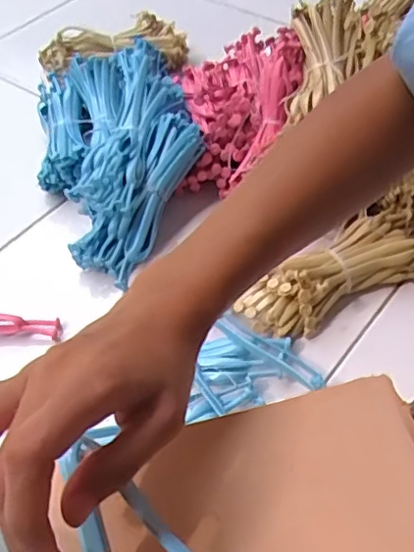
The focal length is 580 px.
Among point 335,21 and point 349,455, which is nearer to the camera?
point 349,455

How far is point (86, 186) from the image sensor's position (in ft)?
2.141

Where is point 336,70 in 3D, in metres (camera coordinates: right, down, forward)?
(0.135, -0.215, 0.642)

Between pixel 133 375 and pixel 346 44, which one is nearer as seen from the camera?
pixel 133 375

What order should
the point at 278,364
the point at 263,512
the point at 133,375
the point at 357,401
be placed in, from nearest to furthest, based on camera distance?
the point at 133,375
the point at 263,512
the point at 357,401
the point at 278,364

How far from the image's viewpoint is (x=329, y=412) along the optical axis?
29.2 centimetres

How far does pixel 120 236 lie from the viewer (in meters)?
0.650

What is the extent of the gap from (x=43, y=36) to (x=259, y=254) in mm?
879

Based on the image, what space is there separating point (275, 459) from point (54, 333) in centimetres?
38.4

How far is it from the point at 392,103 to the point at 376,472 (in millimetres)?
189

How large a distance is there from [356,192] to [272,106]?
0.380 metres

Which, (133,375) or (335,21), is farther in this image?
(335,21)

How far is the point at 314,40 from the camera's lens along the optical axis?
65.8cm

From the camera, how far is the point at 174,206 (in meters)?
0.730

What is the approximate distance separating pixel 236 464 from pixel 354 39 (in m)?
0.520

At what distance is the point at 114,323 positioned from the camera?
248 mm

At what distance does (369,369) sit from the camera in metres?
0.604

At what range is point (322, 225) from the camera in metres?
0.318

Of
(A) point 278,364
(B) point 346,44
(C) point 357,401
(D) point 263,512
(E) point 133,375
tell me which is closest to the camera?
(E) point 133,375

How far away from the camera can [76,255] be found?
2.133 feet

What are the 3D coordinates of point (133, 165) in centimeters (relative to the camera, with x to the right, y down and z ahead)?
(-8.3, -12.4, 66.2)

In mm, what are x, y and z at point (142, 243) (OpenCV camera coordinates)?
(-73, -36, 657)

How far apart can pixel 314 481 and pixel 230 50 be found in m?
0.660
